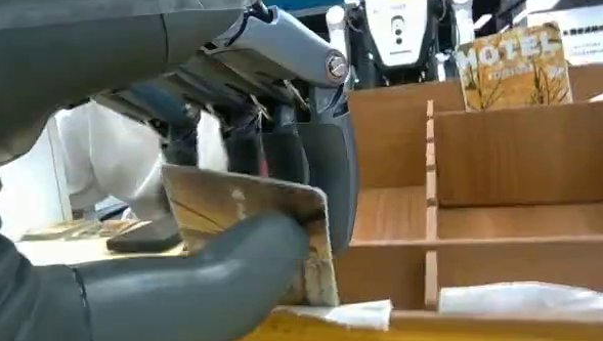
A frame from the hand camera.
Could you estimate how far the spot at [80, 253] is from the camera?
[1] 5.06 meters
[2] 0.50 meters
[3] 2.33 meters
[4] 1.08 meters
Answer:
2
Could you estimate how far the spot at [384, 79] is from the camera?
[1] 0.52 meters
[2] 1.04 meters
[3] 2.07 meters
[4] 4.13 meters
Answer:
3
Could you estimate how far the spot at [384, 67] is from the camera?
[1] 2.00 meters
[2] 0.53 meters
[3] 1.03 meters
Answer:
1
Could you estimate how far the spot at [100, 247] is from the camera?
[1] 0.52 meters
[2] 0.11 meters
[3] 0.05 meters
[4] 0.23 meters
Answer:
1
